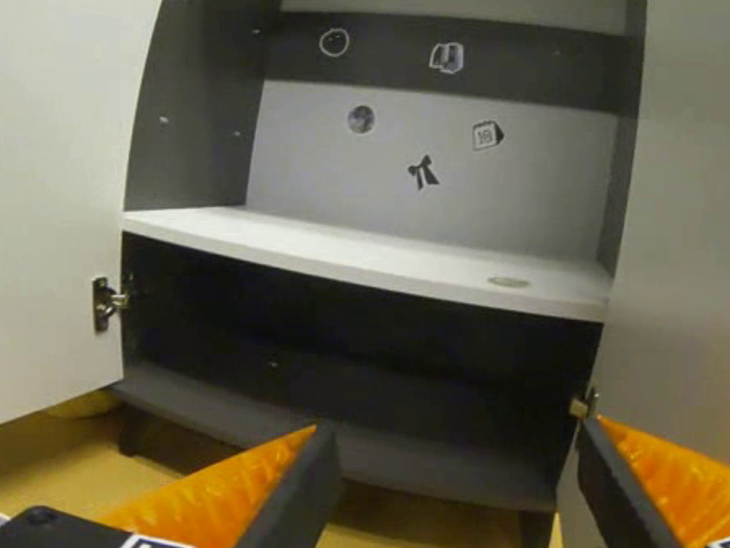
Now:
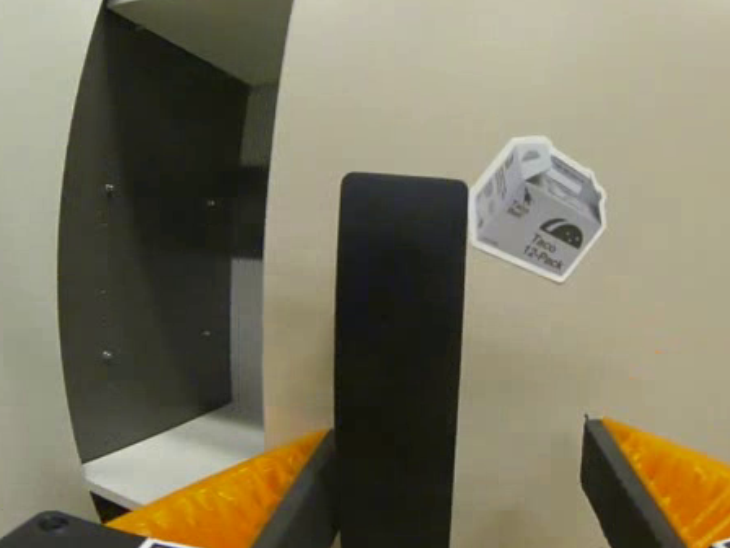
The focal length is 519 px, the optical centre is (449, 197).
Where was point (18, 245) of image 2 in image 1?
[129, 19]
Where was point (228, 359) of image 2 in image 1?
[249, 164]
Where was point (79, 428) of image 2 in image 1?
[129, 181]
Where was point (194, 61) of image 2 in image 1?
out of view
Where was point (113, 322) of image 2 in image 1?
[174, 100]
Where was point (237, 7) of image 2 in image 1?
out of view
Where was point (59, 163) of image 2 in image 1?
out of view
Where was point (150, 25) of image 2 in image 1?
out of view
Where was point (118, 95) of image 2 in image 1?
out of view
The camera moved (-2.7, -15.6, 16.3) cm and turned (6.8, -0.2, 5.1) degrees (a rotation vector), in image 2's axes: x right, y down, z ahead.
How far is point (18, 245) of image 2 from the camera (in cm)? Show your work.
Same point in image 1: (129, 19)
Lens distortion: too large to triangulate
Estimated depth ~ 26.7 cm
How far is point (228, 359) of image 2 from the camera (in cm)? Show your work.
Same point in image 1: (249, 164)
Lens distortion: too large to triangulate
Estimated depth ~ 54.8 cm
